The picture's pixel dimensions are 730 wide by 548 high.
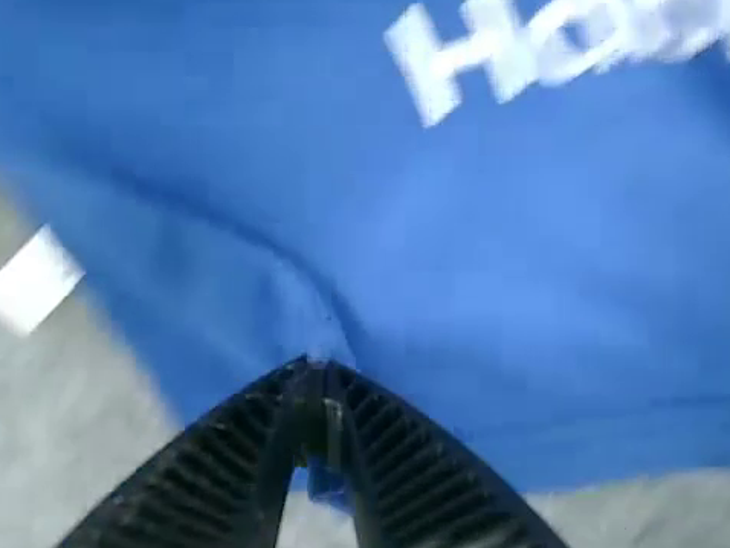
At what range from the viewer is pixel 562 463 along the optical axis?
17.3 centimetres

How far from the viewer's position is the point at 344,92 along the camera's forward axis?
134 millimetres

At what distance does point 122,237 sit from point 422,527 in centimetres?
9.9

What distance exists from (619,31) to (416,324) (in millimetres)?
72

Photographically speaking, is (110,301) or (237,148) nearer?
(237,148)

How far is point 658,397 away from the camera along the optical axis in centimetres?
16.2

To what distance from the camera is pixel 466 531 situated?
0.089 metres

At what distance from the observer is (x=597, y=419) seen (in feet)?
0.546

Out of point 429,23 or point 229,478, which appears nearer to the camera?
point 229,478

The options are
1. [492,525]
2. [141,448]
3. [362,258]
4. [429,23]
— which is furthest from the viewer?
[141,448]

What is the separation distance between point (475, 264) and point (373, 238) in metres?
0.023

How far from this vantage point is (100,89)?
139 millimetres

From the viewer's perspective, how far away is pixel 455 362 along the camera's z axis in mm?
162

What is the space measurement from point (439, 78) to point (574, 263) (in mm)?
49

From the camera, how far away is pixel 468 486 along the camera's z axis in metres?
0.098

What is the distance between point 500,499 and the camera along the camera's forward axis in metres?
0.094

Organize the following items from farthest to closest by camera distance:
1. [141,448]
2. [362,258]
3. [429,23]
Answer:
[141,448], [362,258], [429,23]

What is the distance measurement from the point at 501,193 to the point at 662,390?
6.3 cm

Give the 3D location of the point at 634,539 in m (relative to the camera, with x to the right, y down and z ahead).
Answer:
(0.076, 0.075, 0.195)

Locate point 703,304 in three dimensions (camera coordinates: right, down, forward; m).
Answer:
(0.073, 0.007, 0.149)

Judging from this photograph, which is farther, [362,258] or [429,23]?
[362,258]

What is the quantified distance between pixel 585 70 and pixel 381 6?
4.1 cm

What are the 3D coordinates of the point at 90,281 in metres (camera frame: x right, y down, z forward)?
(-0.064, 0.002, 0.164)
